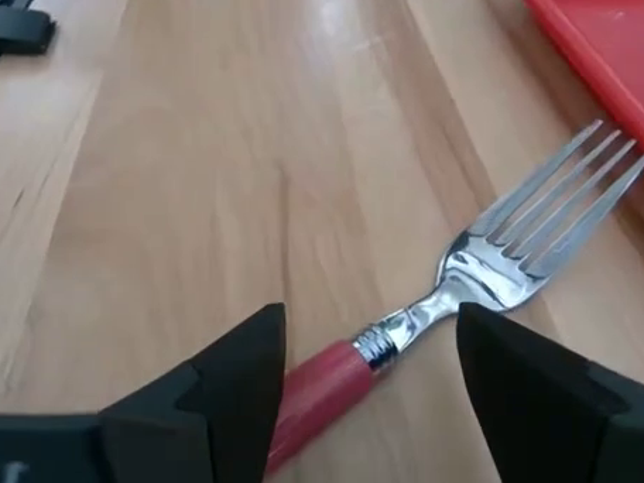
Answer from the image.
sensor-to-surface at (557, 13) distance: 186 millimeters
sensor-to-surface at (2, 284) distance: 122 millimeters
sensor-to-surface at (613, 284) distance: 131 millimeters
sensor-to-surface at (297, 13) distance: 222 millimeters
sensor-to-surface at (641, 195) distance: 155 millimeters
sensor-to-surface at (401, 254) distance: 135 millimeters
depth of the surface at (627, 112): 150 millimeters
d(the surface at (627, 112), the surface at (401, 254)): 93 millimeters
